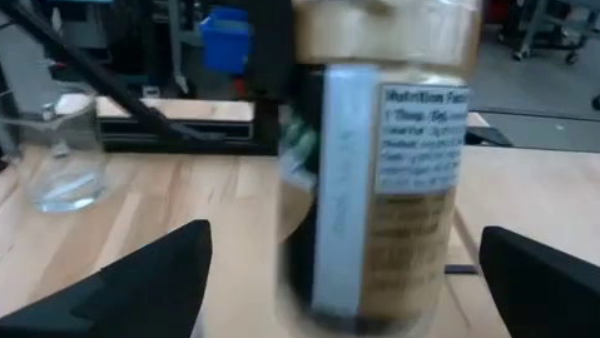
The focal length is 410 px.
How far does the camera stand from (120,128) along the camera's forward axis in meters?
0.608

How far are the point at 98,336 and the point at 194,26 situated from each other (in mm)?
2704

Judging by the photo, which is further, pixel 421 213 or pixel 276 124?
pixel 276 124

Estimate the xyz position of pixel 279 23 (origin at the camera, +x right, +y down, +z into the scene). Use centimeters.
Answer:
(-0.6, -4.2, 11.6)

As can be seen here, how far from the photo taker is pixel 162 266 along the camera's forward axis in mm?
78

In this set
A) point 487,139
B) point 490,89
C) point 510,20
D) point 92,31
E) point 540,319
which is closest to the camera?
point 540,319

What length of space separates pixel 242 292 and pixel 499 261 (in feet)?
1.066

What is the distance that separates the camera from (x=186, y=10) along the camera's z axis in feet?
8.096

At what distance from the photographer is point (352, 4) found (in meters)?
0.102

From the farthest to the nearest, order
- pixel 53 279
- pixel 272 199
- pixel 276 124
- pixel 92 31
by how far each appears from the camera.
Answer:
pixel 92 31 → pixel 276 124 → pixel 272 199 → pixel 53 279

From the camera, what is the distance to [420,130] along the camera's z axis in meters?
0.108

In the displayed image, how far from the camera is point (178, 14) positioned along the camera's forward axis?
2376mm

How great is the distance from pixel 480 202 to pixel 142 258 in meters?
0.261

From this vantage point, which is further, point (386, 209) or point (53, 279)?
point (53, 279)

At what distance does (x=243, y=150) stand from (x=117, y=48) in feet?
7.576

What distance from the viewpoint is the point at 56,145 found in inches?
16.97

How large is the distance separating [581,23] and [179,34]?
11.842ft

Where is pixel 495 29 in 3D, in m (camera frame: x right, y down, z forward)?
(2.220, -1.586, 4.540)

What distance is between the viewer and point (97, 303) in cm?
6.3

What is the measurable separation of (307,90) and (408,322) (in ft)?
0.250

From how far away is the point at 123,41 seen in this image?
249.6 centimetres

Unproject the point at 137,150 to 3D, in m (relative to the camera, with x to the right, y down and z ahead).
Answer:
(-0.232, -0.026, 0.582)
